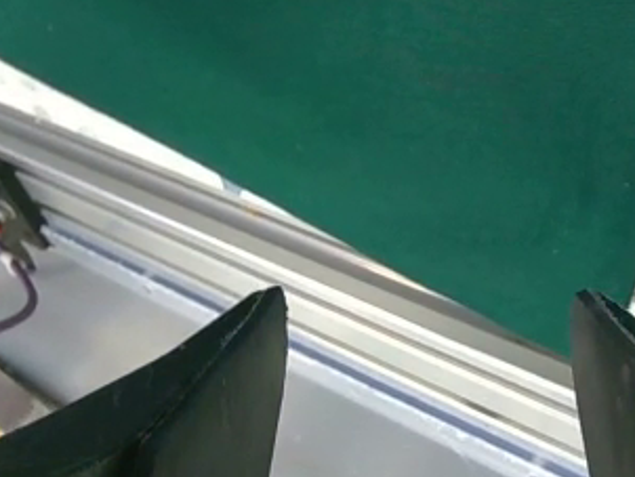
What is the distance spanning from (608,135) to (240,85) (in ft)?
0.430

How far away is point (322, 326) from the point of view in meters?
0.385

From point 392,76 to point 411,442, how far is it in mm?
240

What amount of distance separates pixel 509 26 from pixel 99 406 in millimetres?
131

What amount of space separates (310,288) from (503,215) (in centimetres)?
14.2

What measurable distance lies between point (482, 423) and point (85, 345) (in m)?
0.420

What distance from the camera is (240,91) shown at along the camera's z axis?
0.279 metres

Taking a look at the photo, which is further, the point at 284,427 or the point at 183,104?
the point at 284,427

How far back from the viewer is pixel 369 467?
482mm

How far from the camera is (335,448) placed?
49.8cm

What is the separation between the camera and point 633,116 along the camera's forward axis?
0.592 ft

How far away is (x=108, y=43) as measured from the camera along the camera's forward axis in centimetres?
31.1

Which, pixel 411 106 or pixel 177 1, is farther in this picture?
pixel 177 1

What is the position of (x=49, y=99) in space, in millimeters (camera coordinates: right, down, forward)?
(-120, -63, 391)

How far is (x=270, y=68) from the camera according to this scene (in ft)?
0.849

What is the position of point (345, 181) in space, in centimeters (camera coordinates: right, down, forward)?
(1.0, -1.9, 27.8)

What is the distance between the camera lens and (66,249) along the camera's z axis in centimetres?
53.0

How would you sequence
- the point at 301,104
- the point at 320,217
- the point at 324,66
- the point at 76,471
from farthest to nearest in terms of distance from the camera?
the point at 320,217
the point at 301,104
the point at 324,66
the point at 76,471

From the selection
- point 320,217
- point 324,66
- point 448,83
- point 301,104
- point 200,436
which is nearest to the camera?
point 200,436

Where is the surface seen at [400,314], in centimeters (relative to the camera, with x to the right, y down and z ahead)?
(3.3, 3.0, 32.8)

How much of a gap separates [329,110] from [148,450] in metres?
0.183

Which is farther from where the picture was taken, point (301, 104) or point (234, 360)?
point (301, 104)

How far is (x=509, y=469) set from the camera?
0.365 meters
